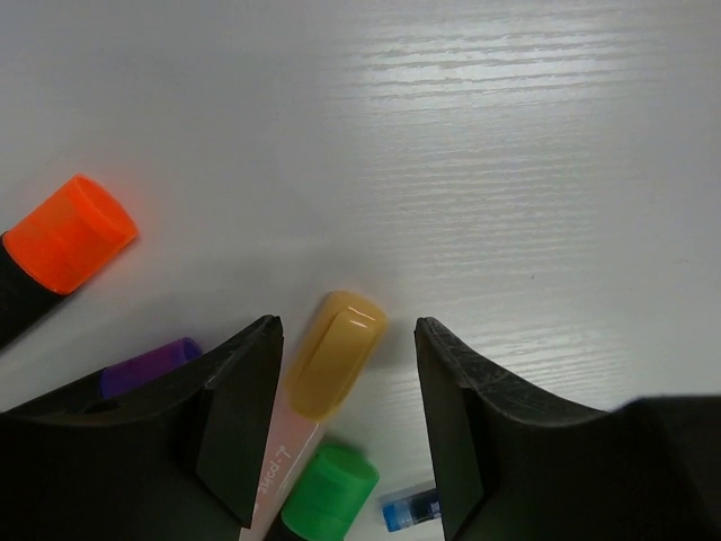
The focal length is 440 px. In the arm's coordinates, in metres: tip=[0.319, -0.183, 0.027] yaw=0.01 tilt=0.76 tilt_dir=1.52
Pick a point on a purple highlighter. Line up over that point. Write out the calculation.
Purple highlighter: pixel (133, 372)
Going straight down, the gripper lands at: (346, 324)
Gap right in the picture ≈ -0.073 m
Gap up in the picture ≈ -0.015 m
Picture right, in the arm's axes = (cos(yaw), sin(yaw)) = (cos(0.01), sin(0.01)) = (1.000, 0.010)
Picture up, in the arm's axes = (-sin(yaw), cos(yaw)) = (-0.010, 1.000)
Move = gap right × picture right + gap up × picture up = -0.073 × (1.000, 0.010) + (-0.015) × (-0.010, 1.000) = (-0.073, -0.016) m
Target = tip + move = (0.319, -0.183) + (-0.073, -0.016) = (0.246, -0.199) m
Distance to move = √((-0.073)² + (-0.016)²) = 0.075 m
Lined up to begin with (within 0.02 m)? 0.075 ≥ 0.02, so no
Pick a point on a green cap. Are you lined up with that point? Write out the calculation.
Green cap: pixel (331, 490)
Going straight down, the gripper lands at: (346, 324)
Gap right in the picture ≈ -0.007 m
Gap up in the picture ≈ -0.063 m
Picture right, in the arm's axes = (cos(yaw), sin(yaw)) = (cos(0.01), sin(0.01)) = (1.000, 0.010)
Picture up, in the arm's axes = (-sin(yaw), cos(yaw)) = (-0.010, 1.000)
Move = gap right × picture right + gap up × picture up = -0.007 × (1.000, 0.010) + (-0.063) × (-0.010, 1.000) = (-0.006, -0.063) m
Target = tip + move = (0.319, -0.183) + (-0.006, -0.063) = (0.313, -0.246) m
Distance to move = √((-0.006)² + (-0.063)²) = 0.063 m
Lined up (within 0.02 m)? 0.063 ≥ 0.02, so no
